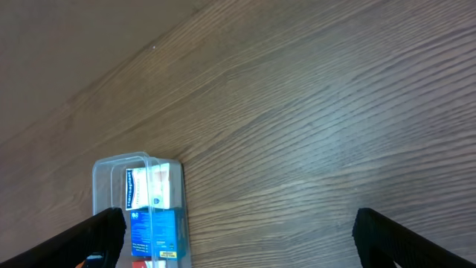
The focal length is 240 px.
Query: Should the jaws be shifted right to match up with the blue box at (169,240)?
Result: No.
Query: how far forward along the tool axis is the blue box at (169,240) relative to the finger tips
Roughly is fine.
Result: 0.23 m ahead.
